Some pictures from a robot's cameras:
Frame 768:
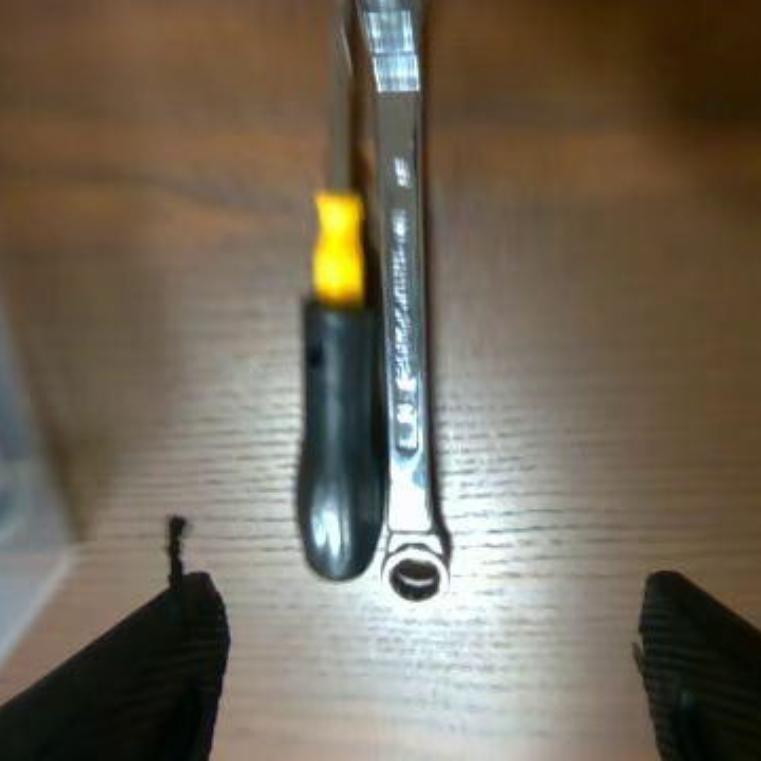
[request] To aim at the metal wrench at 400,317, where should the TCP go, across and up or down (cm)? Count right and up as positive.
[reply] -0.7, 1.7
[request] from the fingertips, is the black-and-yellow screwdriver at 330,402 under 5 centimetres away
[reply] no
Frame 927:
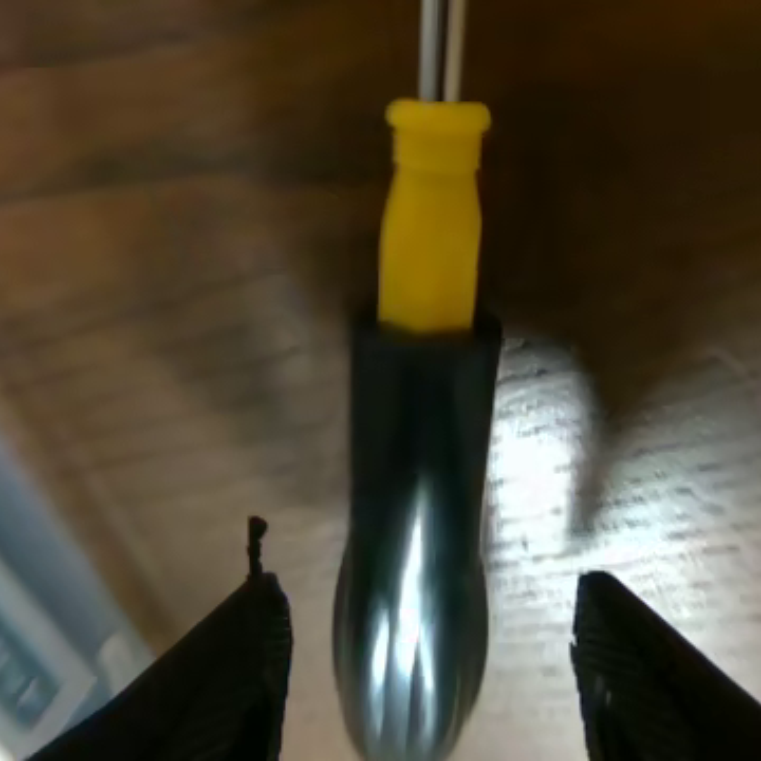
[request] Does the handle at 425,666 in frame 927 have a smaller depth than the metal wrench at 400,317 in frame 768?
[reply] yes
